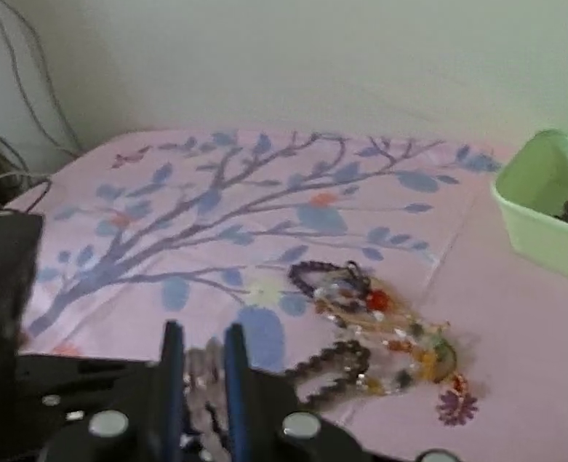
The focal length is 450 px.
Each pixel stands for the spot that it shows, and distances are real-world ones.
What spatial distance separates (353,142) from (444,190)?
0.15 m

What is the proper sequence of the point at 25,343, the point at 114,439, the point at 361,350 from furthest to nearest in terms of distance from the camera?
1. the point at 25,343
2. the point at 361,350
3. the point at 114,439

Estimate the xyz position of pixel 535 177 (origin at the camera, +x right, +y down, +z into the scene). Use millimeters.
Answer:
(246, -50, 382)

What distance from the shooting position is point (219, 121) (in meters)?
0.64

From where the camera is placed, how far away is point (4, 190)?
0.75 meters

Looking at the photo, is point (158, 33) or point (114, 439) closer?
point (114, 439)

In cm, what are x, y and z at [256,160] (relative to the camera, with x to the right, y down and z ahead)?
(-3.4, -9.0, 56.5)

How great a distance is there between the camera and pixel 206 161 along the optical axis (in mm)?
590

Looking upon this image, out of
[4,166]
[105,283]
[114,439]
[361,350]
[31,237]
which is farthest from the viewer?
[4,166]

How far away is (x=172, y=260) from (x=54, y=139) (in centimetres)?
57.4

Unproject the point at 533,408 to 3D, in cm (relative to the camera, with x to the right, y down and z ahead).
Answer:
(15.5, 10.3, 22.4)

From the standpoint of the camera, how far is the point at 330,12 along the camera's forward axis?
1.476ft

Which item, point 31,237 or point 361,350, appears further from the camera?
point 361,350

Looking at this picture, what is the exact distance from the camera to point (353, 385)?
0.27 meters

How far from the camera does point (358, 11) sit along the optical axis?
433 mm

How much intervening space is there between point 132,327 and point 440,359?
242mm

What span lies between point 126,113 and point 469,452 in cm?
71.8

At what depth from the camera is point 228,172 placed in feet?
1.82

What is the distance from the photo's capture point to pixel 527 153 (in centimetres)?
37.0

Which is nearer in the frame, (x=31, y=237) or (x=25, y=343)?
(x=31, y=237)

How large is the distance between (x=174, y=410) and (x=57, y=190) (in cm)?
63.1

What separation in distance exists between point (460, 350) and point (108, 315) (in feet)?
0.94

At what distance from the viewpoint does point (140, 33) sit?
59.3 cm
